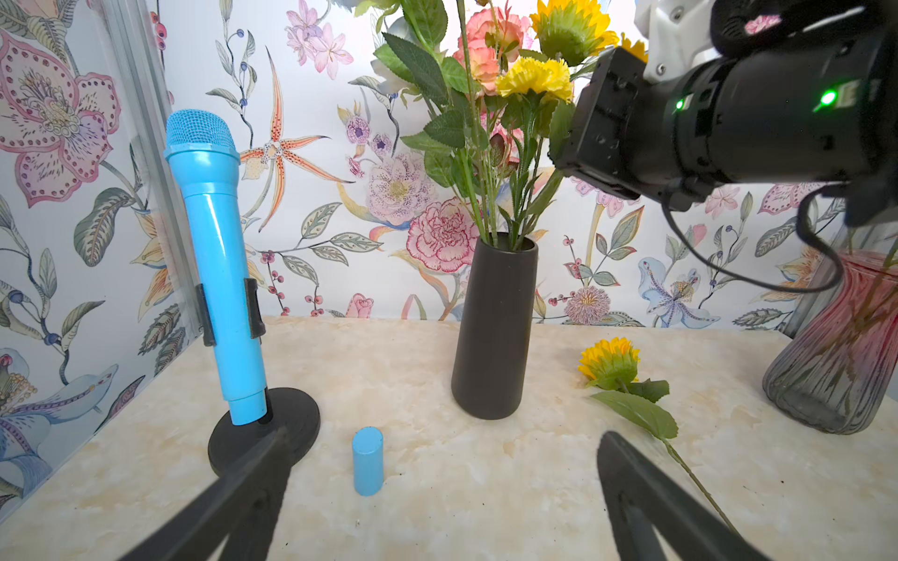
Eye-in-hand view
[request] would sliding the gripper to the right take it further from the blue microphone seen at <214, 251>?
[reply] yes
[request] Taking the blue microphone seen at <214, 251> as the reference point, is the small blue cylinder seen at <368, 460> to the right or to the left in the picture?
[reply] right
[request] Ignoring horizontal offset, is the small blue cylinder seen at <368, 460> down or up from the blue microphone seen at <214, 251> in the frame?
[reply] down
